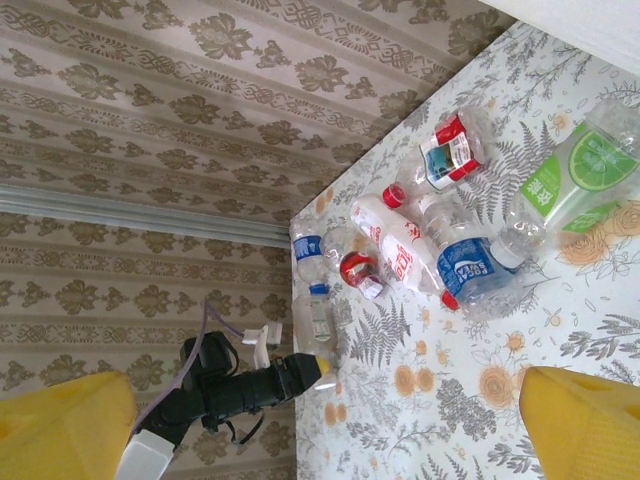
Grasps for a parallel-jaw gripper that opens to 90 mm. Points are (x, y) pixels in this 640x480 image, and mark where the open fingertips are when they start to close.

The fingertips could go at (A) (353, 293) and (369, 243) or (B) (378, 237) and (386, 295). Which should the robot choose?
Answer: A

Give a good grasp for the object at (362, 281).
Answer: [[352, 291], [377, 263]]

